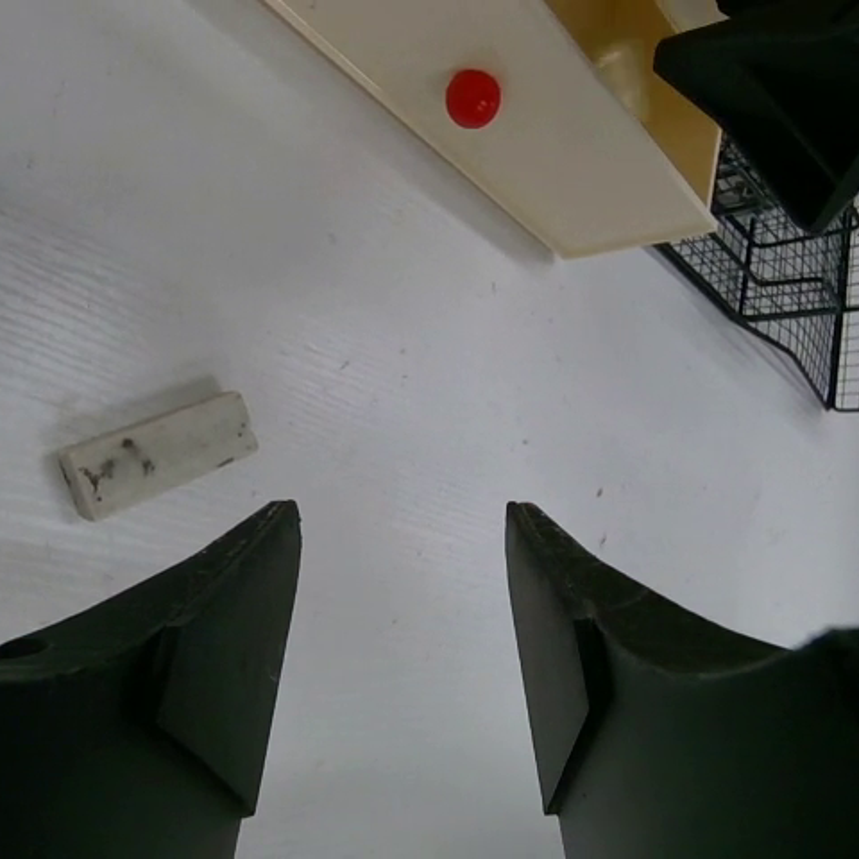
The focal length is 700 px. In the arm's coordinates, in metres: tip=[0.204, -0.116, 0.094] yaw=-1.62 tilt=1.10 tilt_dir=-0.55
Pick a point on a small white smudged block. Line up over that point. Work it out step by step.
Small white smudged block: pixel (156, 455)
Going straight down, the gripper lands at: (200, 494)
Gap right in the image ≈ -0.018 m
Gap up in the image ≈ 0.012 m
Image right, in the arm's axes = (cos(yaw), sin(yaw)) = (cos(-1.62), sin(-1.62)) = (-0.049, -0.999)
Image up, in the arm's axes = (-sin(yaw), cos(yaw)) = (0.999, -0.049)
Move = gap right * image right + gap up * image up = -0.018 * (-0.049, -0.999) + 0.012 * (0.999, -0.049) = (0.013, 0.017) m
New position = tip + move = (0.204, -0.116) + (0.013, 0.017) = (0.217, -0.099) m
Distance to move = sqrt(0.013^2 + 0.017^2) = 0.021 m
Lined up before moving (within 0.02 m)? 0.021 >= 0.02, so no
